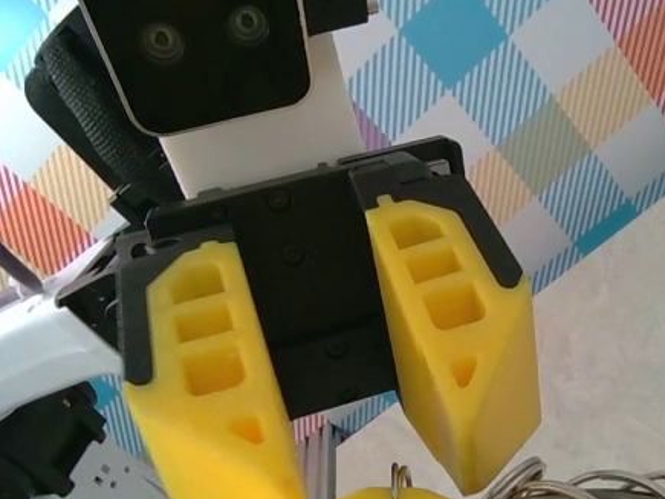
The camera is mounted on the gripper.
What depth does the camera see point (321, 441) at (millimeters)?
Roughly 861 millimeters.
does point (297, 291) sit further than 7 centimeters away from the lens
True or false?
True.
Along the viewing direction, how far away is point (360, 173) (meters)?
Looks like 0.148 meters.
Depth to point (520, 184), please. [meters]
0.738 meters.
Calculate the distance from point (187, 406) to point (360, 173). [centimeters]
About 7.1 centimeters.
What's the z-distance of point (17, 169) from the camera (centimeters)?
Approximately 74.0 centimeters.
